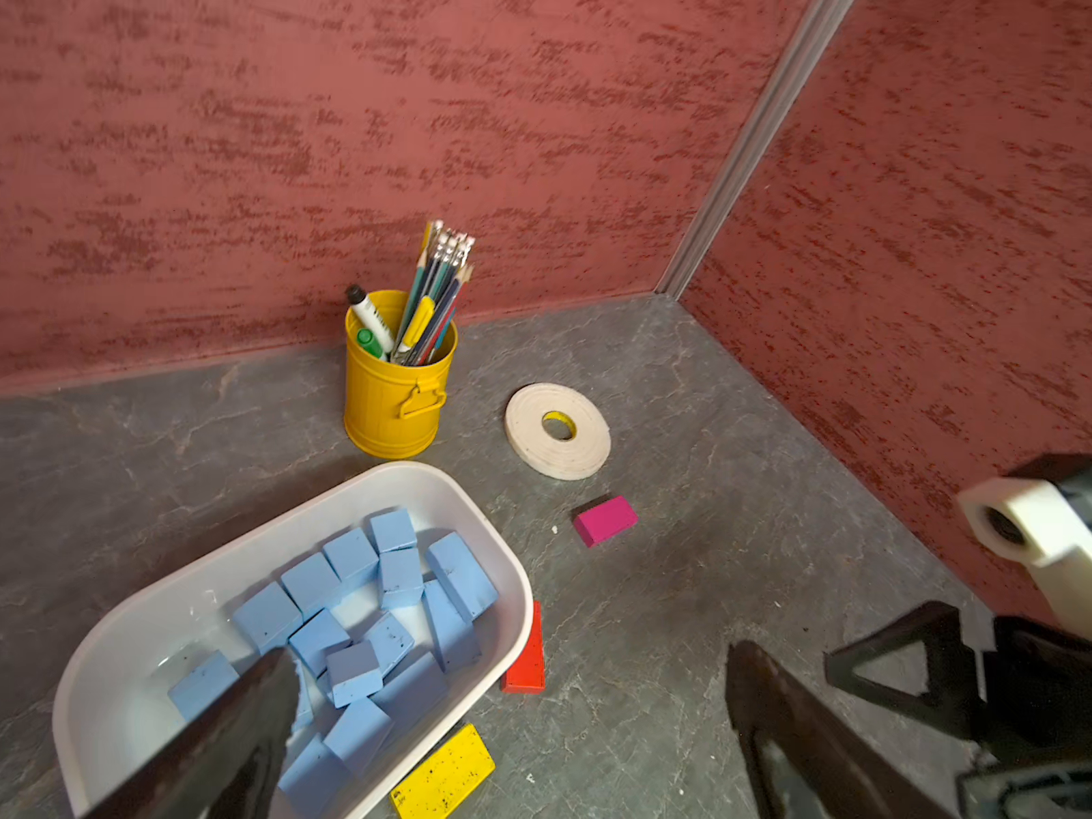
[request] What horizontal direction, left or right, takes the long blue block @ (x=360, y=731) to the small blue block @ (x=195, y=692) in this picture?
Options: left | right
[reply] left
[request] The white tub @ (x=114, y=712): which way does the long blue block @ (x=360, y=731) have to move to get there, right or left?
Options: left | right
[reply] left
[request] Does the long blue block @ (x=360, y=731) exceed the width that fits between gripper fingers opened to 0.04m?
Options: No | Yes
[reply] No
